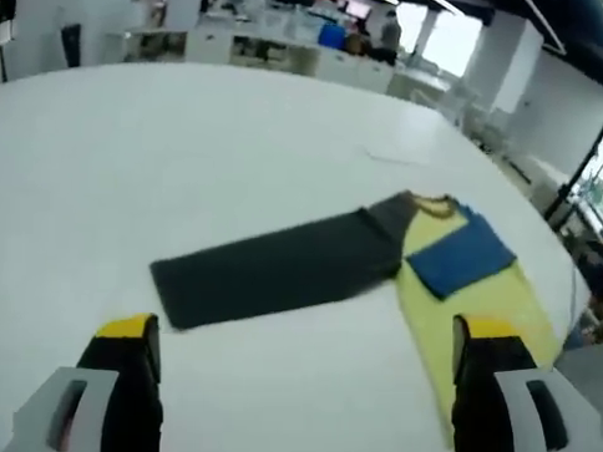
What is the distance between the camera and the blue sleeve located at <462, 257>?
around 40 centimetres
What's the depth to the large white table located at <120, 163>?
around 36 centimetres
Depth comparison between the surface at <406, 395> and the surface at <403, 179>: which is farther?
the surface at <403, 179>
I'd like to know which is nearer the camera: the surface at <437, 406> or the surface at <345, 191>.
the surface at <437, 406>
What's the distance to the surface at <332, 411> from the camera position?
around 21 centimetres
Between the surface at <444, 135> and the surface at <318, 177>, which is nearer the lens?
the surface at <318, 177>
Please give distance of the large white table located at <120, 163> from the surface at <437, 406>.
around 57 centimetres
